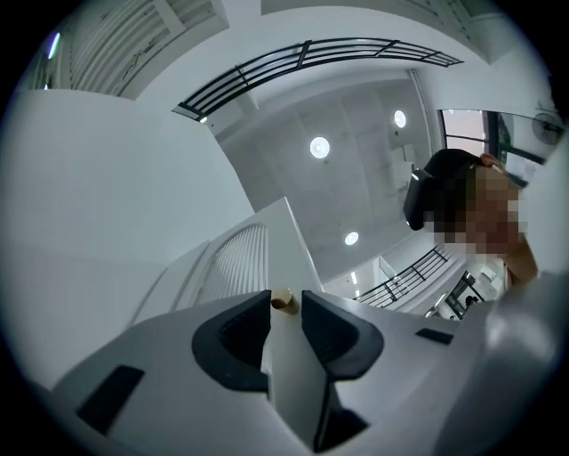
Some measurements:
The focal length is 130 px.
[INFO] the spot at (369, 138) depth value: 373 centimetres
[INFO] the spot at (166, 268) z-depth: 42 centimetres
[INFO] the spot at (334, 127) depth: 361 centimetres
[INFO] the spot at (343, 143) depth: 385 centimetres
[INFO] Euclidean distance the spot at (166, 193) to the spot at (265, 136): 406 centimetres
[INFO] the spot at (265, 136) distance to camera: 368 centimetres
